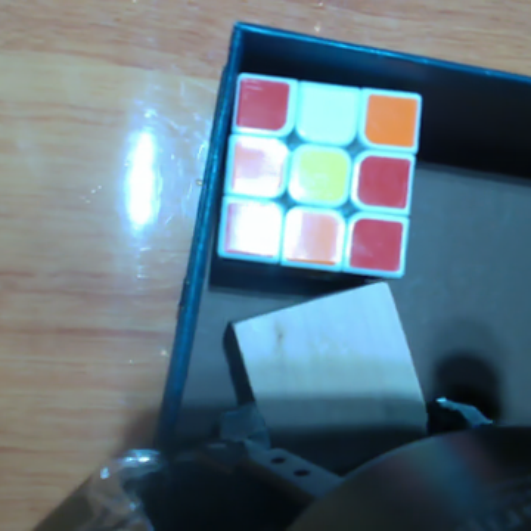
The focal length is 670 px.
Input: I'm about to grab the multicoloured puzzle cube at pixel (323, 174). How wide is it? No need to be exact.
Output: I'd estimate 56 millimetres.
